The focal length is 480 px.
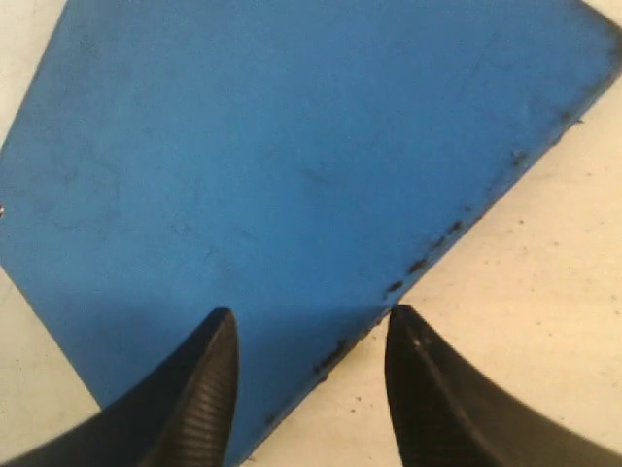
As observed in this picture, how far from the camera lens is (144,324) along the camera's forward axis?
16.2 centimetres

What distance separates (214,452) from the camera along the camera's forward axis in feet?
0.297

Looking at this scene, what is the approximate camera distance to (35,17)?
0.217 metres

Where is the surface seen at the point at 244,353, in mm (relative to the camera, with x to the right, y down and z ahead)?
(-19, 41, 140)

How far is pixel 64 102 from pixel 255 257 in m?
0.101

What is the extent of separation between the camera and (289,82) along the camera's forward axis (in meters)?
0.129

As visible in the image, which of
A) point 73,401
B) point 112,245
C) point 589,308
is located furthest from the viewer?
point 73,401

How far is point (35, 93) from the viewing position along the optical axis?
189mm

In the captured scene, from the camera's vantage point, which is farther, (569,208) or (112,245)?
(112,245)

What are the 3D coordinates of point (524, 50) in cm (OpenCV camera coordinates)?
(4.4, -3.4, 10.0)

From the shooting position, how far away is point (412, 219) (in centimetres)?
11.3

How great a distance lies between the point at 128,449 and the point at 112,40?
0.142 meters

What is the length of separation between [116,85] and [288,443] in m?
0.131

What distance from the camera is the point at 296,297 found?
130mm

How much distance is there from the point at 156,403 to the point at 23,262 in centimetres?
15.1

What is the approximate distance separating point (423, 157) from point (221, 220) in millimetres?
63

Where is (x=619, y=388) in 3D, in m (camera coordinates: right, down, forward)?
(0.068, 0.038, 0.106)

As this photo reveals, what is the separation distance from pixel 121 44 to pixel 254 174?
0.233ft

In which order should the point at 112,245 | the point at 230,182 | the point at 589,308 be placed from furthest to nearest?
the point at 112,245 → the point at 230,182 → the point at 589,308

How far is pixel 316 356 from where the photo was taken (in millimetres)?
128

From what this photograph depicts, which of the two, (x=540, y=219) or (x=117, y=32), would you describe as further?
(x=117, y=32)

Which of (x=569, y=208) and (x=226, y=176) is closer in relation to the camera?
(x=569, y=208)

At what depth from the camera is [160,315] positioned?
0.157 m
